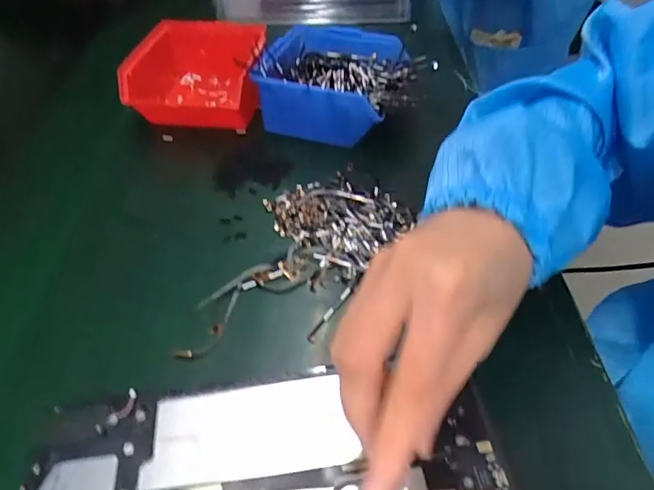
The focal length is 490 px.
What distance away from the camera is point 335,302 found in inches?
13.88

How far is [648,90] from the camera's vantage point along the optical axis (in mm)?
292

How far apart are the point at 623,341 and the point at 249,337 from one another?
0.308 m

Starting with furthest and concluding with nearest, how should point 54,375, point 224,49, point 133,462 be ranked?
point 224,49
point 54,375
point 133,462

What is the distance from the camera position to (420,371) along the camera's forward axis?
0.583 feet

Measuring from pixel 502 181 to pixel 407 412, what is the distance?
0.382ft

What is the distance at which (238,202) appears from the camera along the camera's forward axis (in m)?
0.428

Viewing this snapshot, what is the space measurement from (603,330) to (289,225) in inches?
11.19

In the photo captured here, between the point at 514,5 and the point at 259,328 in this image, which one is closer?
the point at 259,328

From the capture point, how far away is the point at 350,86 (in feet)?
1.559

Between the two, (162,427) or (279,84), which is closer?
(162,427)

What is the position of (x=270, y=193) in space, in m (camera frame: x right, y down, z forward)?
(-0.051, -0.046, 0.439)

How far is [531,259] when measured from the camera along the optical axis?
222mm

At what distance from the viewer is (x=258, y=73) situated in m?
0.460

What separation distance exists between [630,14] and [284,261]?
0.282 metres

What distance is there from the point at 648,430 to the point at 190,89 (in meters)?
0.532

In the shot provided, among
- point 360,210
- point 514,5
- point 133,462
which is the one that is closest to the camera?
point 133,462

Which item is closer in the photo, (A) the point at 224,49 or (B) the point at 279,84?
(B) the point at 279,84

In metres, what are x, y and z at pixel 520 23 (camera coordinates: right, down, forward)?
(0.347, -0.396, 0.871)

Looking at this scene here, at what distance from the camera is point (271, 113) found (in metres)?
0.484

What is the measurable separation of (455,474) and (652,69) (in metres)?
0.260

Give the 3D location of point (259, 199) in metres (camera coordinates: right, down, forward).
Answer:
(-0.060, -0.041, 0.433)

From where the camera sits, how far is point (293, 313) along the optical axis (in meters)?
0.350
